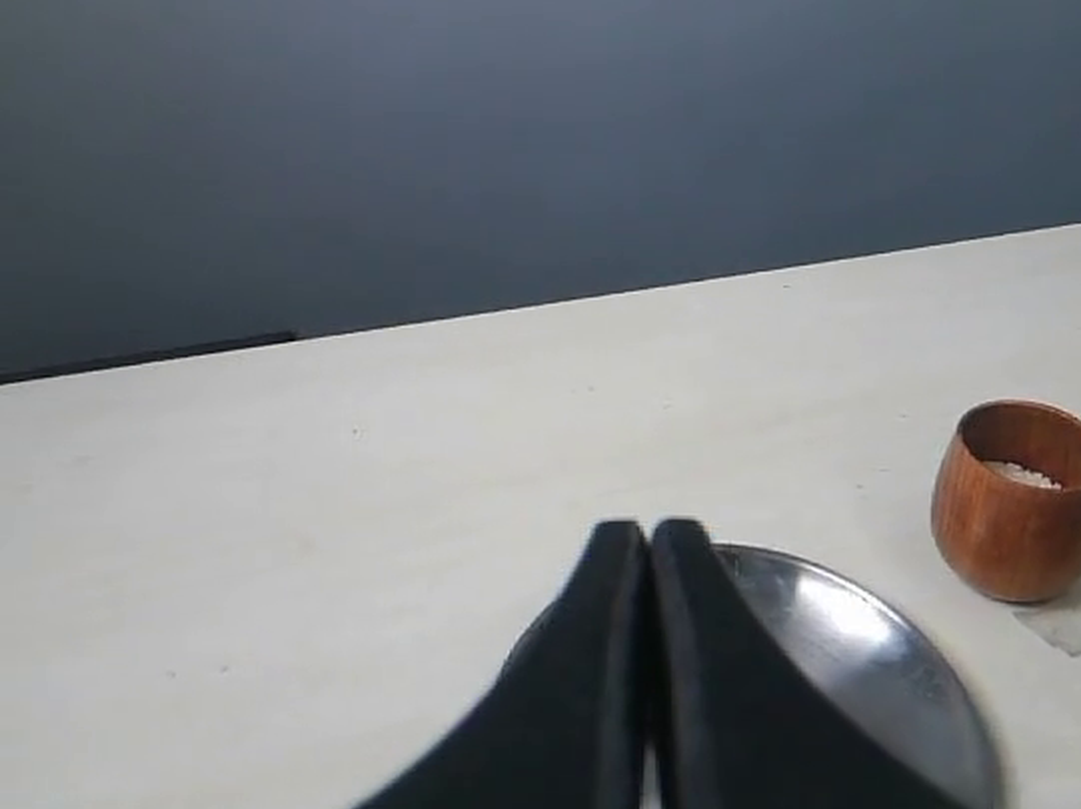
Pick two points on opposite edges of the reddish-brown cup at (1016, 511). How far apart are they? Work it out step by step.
Physical size ≈ 9.4 cm
Opposite edges: (999, 597), (1039, 404)
Apparent size = √((1039 - 999)² + (597 - 404)²) = 197 px
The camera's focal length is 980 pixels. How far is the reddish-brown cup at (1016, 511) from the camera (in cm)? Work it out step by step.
Depth = focal length · physical size / apparent size = 980 · 9.4 / 197 = 46.8 cm
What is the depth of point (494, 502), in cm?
53.0
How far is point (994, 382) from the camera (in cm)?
62.3
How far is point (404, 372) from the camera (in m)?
0.63
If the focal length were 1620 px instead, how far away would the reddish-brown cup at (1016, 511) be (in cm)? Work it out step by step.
Depth = focal length · physical size / apparent size = 1620 · 9.4 / 197 = 77.3 cm
